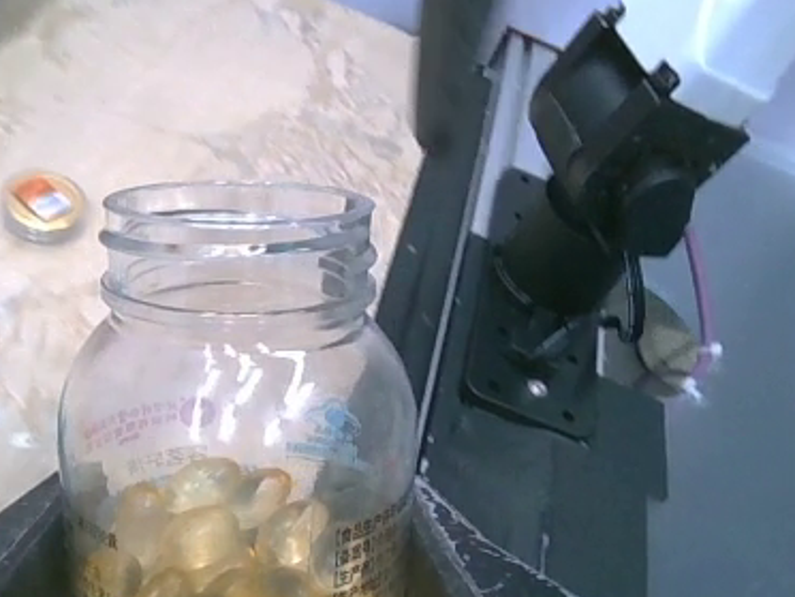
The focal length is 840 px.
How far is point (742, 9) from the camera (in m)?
0.32
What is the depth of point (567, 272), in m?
0.43
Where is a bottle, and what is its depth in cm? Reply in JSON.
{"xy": [236, 426], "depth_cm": 10.2}
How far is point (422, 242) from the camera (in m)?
0.49
